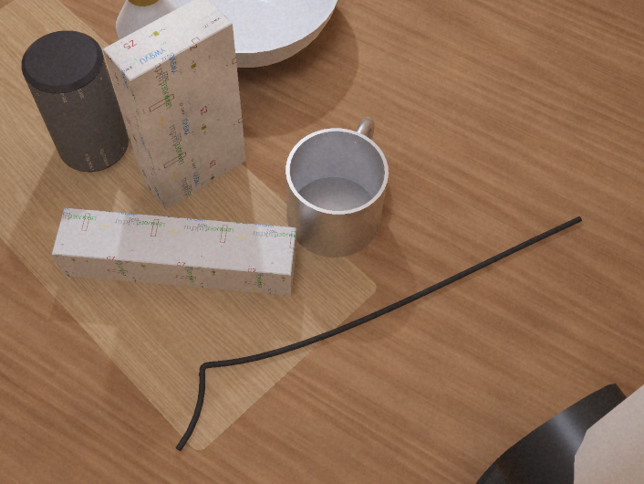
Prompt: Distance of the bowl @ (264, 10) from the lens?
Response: 33.5 inches

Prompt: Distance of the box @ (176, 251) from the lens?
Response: 26.4 inches

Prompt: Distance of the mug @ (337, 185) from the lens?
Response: 29.5 inches

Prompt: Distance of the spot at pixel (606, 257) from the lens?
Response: 28.6 inches

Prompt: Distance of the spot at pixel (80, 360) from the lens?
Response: 26.3 inches

